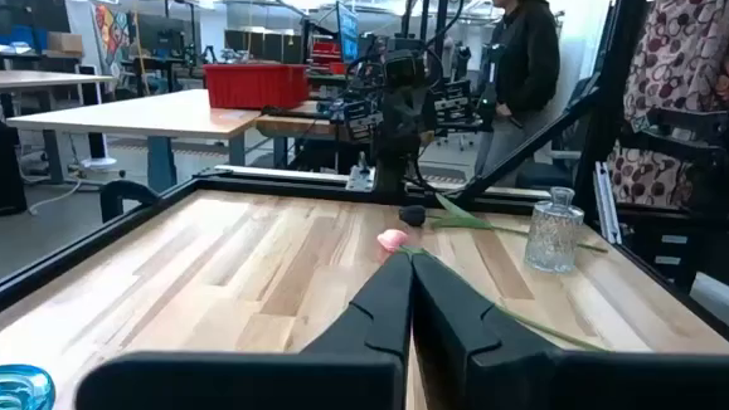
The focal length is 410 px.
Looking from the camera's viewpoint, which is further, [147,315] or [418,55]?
[418,55]

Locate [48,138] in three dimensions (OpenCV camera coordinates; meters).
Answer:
(-2.463, -0.516, 3.222)

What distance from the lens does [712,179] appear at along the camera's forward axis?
0.71 metres

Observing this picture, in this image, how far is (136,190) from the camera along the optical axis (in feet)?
2.09

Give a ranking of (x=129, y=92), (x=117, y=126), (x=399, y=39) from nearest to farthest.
(x=399, y=39)
(x=117, y=126)
(x=129, y=92)

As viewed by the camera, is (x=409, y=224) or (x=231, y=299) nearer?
(x=231, y=299)

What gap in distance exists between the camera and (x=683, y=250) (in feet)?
2.47

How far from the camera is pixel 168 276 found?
478mm

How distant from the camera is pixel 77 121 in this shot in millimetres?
1466

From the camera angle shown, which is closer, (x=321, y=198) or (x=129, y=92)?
(x=321, y=198)

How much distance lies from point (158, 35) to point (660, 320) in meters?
5.31

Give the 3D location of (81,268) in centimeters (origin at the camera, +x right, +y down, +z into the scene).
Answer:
(-33.1, 7.4, 48.3)

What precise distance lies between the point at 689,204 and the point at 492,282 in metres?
0.54

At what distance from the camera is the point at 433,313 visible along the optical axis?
79 millimetres

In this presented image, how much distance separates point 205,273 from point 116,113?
1510mm

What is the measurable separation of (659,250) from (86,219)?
315.8 cm

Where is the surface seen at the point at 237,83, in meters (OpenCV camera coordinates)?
(-0.622, -0.596, 2.013)

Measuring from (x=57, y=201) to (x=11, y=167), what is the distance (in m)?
0.37

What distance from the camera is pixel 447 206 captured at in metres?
0.72

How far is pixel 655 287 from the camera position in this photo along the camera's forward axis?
508mm

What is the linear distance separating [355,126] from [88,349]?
40.2 cm

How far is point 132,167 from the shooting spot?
371.3cm

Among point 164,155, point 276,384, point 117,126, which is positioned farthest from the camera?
point 164,155
